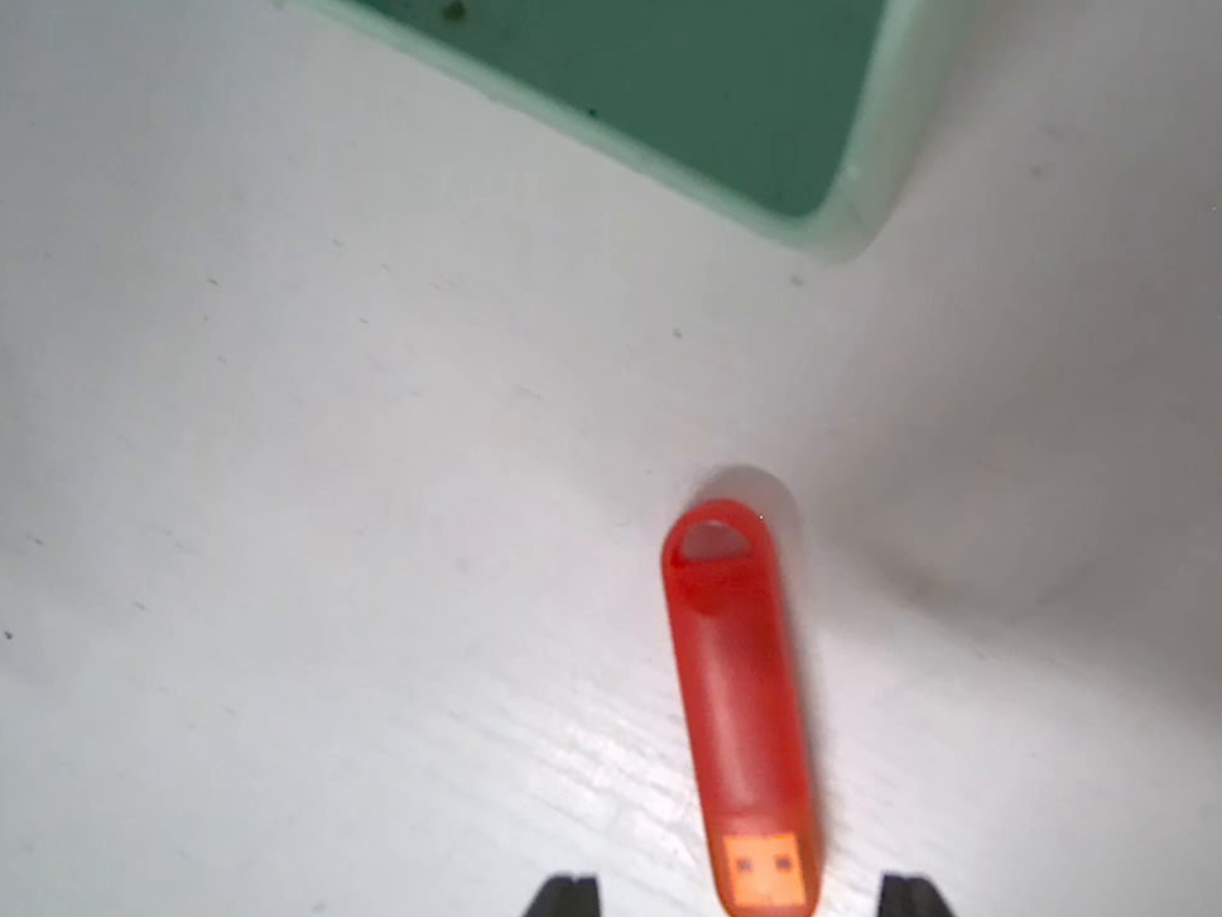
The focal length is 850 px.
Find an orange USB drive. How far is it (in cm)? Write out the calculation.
Position in the image: (716, 552)
Endpoints: (688, 727), (798, 710)
Size in the image = √((798 - 688)² + (727 - 710)²) = 111 px
Real size ≈ 1.6 cm
Distance = focal length · real size / size in the image = 850 · 1.6 / 111 = 12.3 cm
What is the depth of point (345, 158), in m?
0.13
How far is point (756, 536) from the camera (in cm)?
12.5
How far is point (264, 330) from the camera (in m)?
0.14
